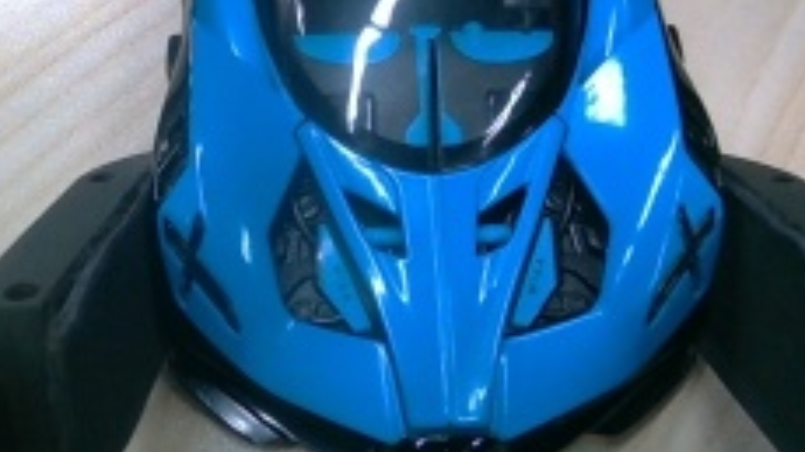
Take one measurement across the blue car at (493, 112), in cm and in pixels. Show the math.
Real span ≈ 6.0 cm
Edge pixels: (166, 112), (705, 112)
Apparent span = 705 - 166 = 539 px
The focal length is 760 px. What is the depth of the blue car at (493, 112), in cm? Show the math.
Depth = focal length × real span / apparent span = 760 × 6.0 / 539 = 8.5 cm
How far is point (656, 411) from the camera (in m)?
0.096
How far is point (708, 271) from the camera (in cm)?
8.0
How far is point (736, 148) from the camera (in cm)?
11.8
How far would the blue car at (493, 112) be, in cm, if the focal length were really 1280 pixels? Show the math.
Depth = focal length × real span / apparent span = 1280 × 6.0 / 539 = 14.2 cm
